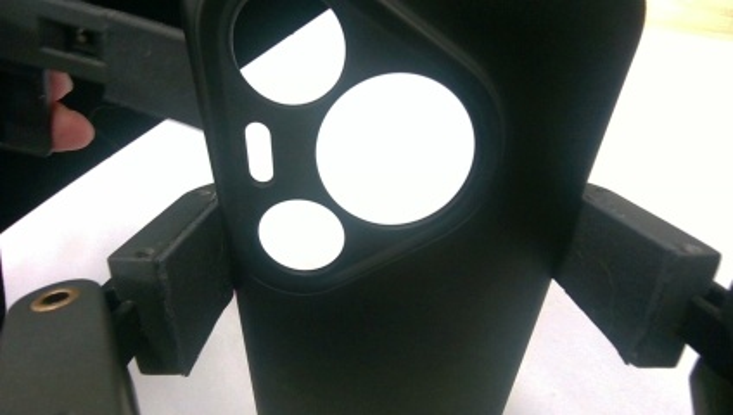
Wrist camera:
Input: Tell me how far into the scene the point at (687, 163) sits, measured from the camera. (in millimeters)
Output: 207 millimeters.
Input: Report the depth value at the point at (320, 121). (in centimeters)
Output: 7.3 centimeters.
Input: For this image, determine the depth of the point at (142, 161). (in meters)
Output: 0.378 meters.
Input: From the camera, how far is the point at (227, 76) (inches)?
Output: 2.7 inches.
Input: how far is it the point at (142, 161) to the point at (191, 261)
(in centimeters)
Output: 36.6 centimeters.
